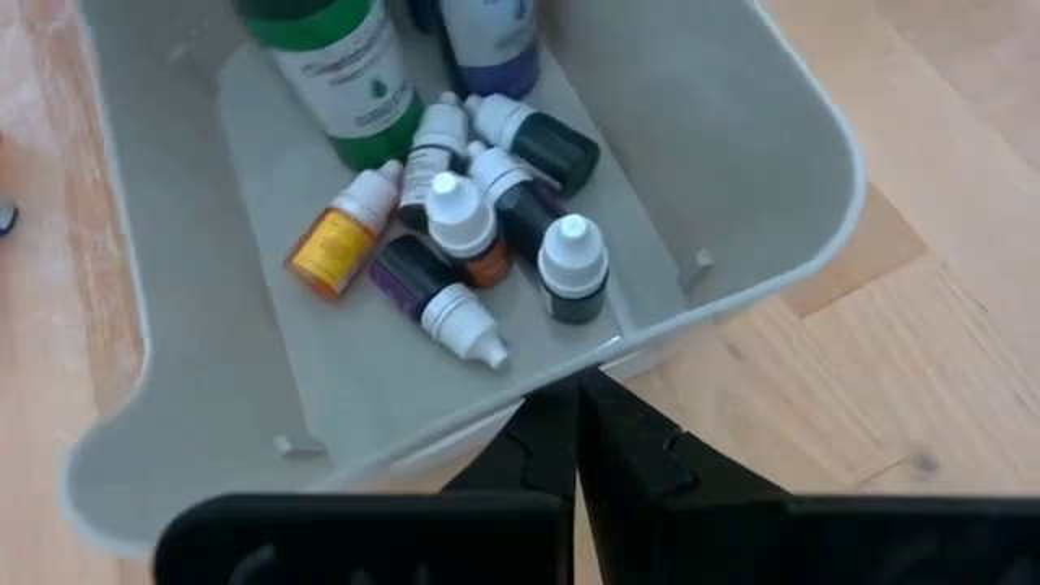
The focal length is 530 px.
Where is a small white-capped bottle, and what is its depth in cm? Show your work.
Location: (439, 143)
Edges: (410, 153), (462, 170)
Size in pixels = √((462 - 410)² + (170 - 153)²) = 55 px
Actual size ≈ 1.7 cm
Depth = focal length · actual size / size in pixels = 530 · 1.7 / 55 = 16.4 cm
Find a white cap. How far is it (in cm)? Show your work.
Location: (572, 254)
Edges: (538, 256), (606, 256)
Size in pixels = 606 - 538 = 68 px
Actual size ≈ 1.7 cm
Depth = focal length · actual size / size in pixels = 530 · 1.7 / 68 = 13.2 cm
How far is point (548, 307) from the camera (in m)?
0.158
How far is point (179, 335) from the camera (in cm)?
12.1
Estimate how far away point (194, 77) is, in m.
0.192
